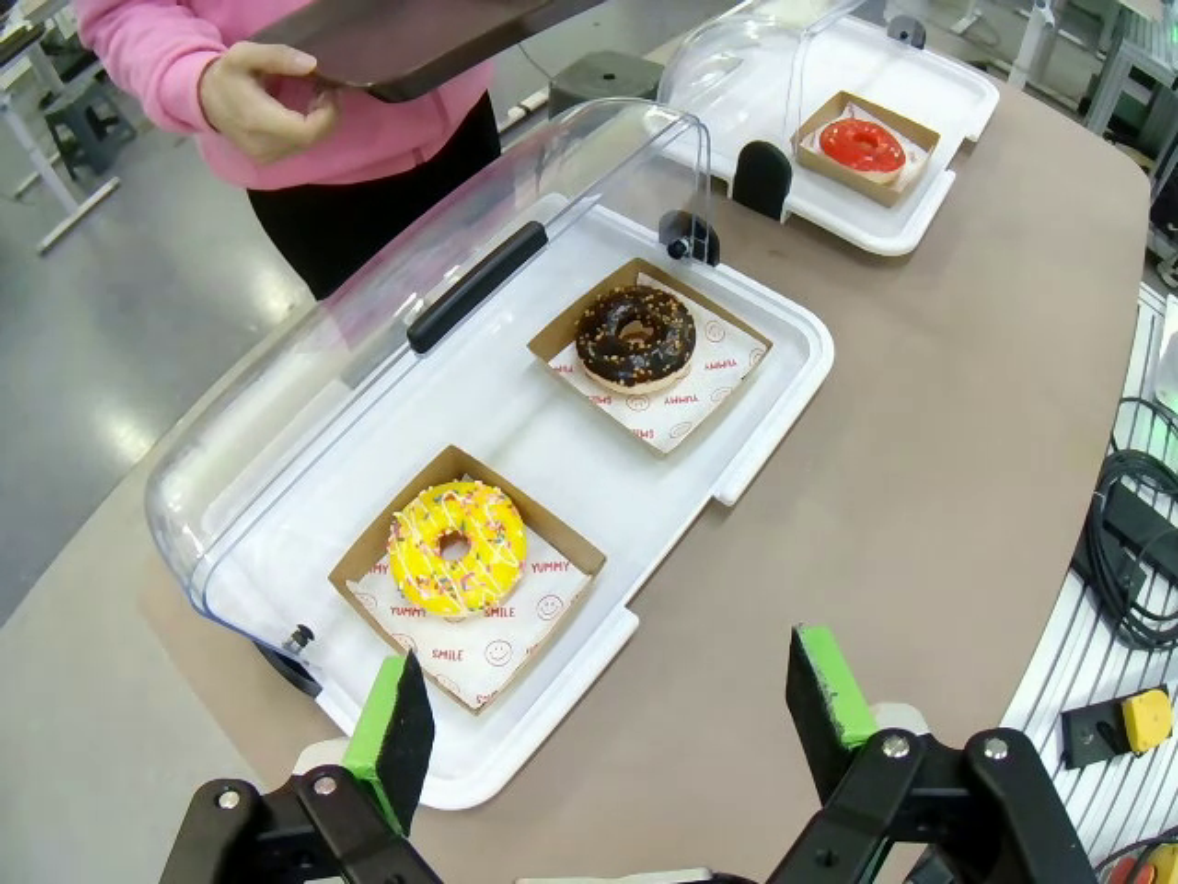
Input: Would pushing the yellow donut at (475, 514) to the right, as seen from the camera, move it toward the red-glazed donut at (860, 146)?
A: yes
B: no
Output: A
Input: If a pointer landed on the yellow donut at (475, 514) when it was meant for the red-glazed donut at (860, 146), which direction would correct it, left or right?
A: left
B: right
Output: B
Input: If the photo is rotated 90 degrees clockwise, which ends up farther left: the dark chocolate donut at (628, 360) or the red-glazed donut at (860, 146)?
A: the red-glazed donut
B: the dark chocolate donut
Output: B
